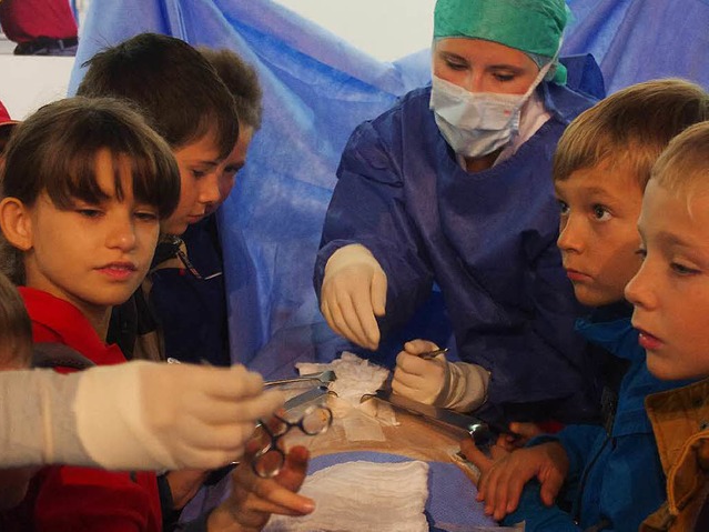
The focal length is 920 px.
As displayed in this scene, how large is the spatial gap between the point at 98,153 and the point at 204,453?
618 millimetres

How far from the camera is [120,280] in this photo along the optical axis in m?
1.29

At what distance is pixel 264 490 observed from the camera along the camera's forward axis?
1041 millimetres

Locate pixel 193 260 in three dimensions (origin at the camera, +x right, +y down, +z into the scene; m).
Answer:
(-0.37, -0.01, 2.10)

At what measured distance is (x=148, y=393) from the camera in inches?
30.0

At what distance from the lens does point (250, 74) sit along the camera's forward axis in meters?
2.12

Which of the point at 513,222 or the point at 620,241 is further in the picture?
the point at 513,222

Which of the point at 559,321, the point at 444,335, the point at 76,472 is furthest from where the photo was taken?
the point at 444,335

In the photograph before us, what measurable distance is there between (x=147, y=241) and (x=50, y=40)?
91.7 inches

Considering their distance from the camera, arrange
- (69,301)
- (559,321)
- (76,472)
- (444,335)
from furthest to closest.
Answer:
(444,335) > (559,321) > (69,301) > (76,472)

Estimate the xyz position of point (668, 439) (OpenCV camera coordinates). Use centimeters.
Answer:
(40, 22, 118)

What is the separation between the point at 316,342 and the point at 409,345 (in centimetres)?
48

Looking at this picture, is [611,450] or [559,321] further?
[559,321]

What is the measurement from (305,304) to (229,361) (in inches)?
10.4

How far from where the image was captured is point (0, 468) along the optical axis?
2.73ft

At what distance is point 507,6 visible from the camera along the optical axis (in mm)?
1801

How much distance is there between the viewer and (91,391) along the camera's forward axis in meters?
0.77

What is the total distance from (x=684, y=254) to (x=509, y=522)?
0.61m

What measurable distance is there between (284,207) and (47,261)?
3.64 ft

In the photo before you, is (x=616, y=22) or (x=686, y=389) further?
(x=616, y=22)

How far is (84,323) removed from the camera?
4.05 ft

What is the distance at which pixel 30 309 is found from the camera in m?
1.18

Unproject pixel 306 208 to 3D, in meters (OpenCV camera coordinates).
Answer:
(-0.12, -0.15, 2.38)
